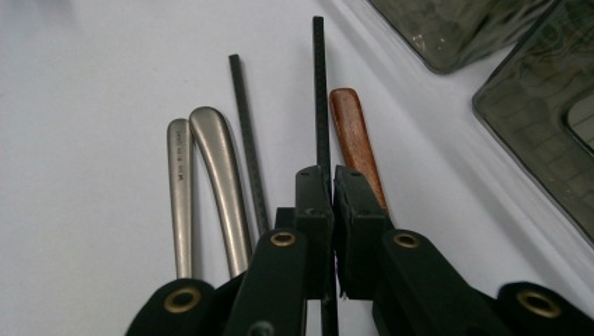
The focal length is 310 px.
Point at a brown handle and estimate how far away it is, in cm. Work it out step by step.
Location: (353, 136)
Endpoints: (341, 154), (370, 146)
Size in the image = sqrt((370 - 341)^2 + (154 - 146)^2) = 30 px
Physical size ≈ 1.5 cm
Distance = focal length * physical size / size in the image = 310 * 1.5 / 30 = 15.5 cm
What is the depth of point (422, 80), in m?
0.176
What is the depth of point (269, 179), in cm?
15.1
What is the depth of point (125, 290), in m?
0.130
